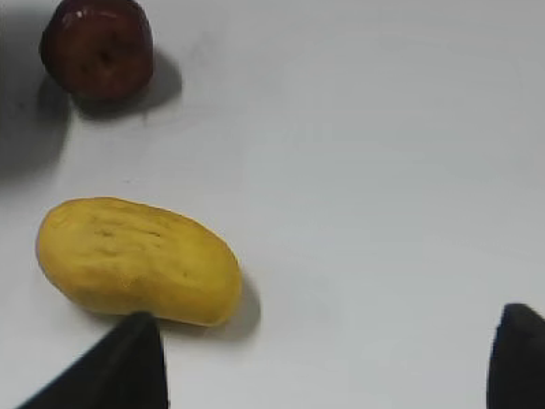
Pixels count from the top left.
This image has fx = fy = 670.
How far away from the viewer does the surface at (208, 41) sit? Around 54.8 centimeters
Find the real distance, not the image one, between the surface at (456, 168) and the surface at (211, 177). Around 16.5 centimeters
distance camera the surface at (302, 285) Around 39.5 centimeters
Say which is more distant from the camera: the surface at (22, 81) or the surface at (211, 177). The surface at (22, 81)
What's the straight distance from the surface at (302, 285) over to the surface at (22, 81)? Around 28.2 centimeters
